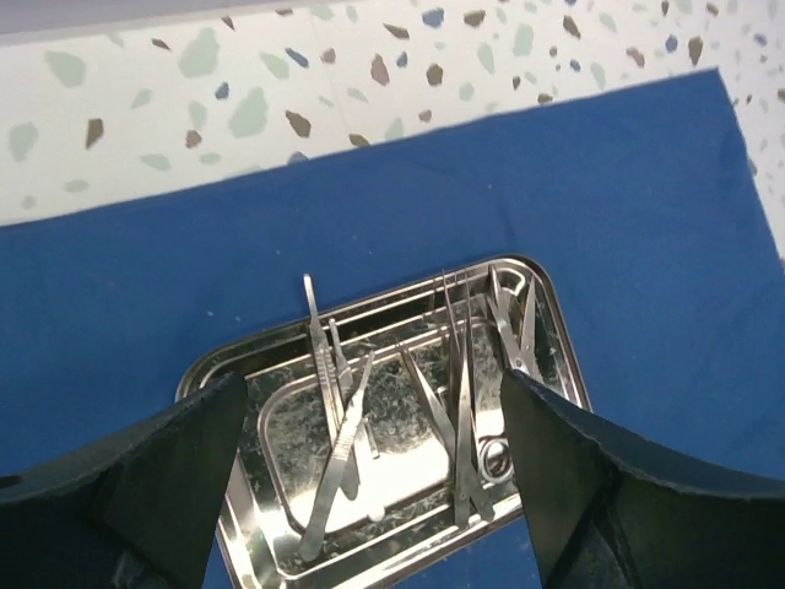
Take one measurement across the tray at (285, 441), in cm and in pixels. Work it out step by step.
Physical size ≈ 16.6 cm
Edges: (350, 305), (433, 561)
Size in pixels = √((433 - 350)² + (561 - 305)²) = 269 px
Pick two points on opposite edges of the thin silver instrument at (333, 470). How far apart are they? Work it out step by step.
Physical size ≈ 12.5 cm
Edges: (305, 559), (372, 351)
Size in pixels = √((372 - 305)² + (559 - 351)²) = 219 px
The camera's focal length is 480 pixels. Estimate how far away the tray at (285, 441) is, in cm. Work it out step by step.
Depth = focal length · physical size / size in pixels = 480 · 16.6 / 269 = 29.6 cm
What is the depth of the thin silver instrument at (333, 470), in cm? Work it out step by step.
Depth = focal length · physical size / size in pixels = 480 · 12.5 / 219 = 27.4 cm
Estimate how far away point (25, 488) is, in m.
0.067
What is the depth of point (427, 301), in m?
0.307
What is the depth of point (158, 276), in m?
0.263
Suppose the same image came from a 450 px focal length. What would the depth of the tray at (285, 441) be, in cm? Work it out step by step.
Depth = focal length · physical size / size in pixels = 450 · 16.6 / 269 = 27.8 cm
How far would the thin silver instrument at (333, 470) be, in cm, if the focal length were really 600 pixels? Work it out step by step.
Depth = focal length · physical size / size in pixels = 600 · 12.5 / 219 = 34.2 cm
